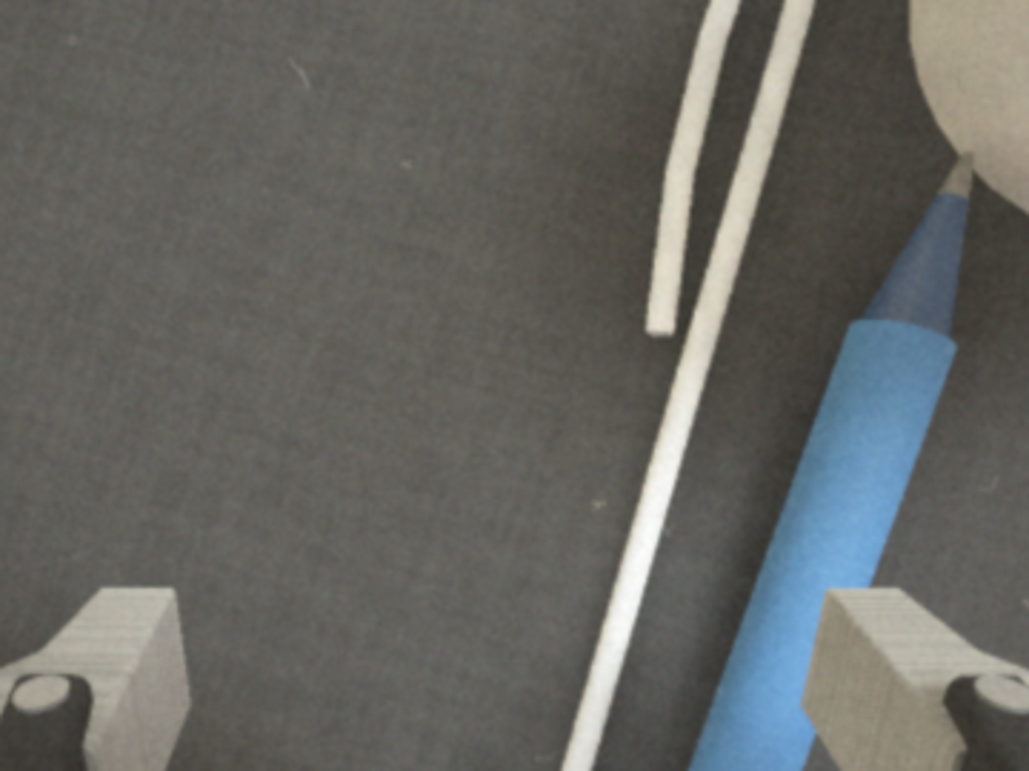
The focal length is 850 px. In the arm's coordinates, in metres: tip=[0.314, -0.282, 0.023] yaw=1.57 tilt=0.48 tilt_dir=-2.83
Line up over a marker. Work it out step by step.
Marker: at (784, 612)
Where the gripper would land: (516, 606)
Error right in the picture: about 0.039 m
Error up in the picture: about 0.001 m
Picture right, in the arm's axes = (cos(yaw), sin(yaw)) = (cos(1.57), sin(1.57)) = (0.001, 1.000)
Picture up, in the arm's axes = (-sin(yaw), cos(yaw)) = (-1.000, 0.001)
Move = error right * picture right + error up * picture up = 0.039 * (0.001, 1.000) + 0.001 * (-1.000, 0.001) = (-0.001, 0.039) m
Goal = tip + move = (0.314, -0.282) + (-0.001, 0.039) = (0.313, -0.243) m
Distance to move = sqrt((-0.001)^2 + 0.039^2) = 0.039 m
Lined up before moving (within 0.02 m)? 0.039 >= 0.02, so no
